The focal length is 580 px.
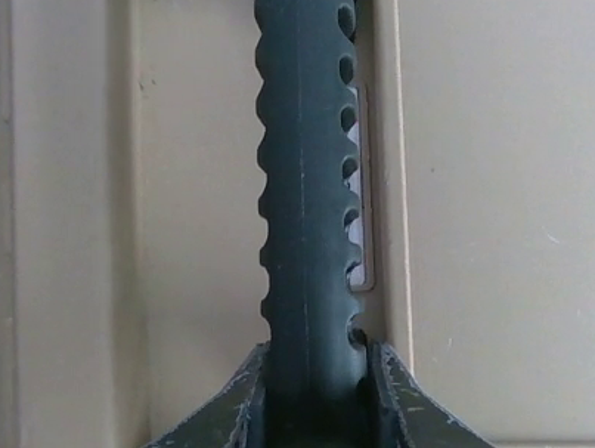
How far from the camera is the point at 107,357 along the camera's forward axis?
0.597 ft

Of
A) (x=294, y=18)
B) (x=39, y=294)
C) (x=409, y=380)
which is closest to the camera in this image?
(x=409, y=380)

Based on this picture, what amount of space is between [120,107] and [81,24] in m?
0.03

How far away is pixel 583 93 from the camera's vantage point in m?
0.15

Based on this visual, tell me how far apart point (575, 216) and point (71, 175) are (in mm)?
150

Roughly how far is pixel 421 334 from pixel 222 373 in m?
0.07

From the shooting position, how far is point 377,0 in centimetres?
16.1

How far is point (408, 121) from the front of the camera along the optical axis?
6.29 inches

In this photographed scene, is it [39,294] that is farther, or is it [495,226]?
[39,294]

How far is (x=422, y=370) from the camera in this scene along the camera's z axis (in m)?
0.15

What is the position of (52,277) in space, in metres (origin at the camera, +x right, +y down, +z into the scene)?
(-0.077, 0.017, 0.185)

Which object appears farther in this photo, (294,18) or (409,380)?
(294,18)

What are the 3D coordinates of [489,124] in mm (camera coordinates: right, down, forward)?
(52, -27, 157)

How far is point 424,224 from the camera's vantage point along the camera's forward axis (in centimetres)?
15.8

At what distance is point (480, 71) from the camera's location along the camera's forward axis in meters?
0.16

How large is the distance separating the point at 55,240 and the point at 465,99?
0.13 m

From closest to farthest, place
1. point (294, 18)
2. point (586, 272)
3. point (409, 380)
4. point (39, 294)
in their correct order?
1. point (409, 380)
2. point (294, 18)
3. point (586, 272)
4. point (39, 294)

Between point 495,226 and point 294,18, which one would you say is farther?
point 495,226

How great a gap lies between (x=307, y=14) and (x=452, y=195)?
0.06 m

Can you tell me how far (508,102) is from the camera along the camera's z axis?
0.515ft

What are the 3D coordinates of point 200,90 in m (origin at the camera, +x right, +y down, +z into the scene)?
(-0.032, -0.043, 0.197)

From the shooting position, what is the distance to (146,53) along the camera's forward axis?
20.0 centimetres

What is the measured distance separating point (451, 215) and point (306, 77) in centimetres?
5.8
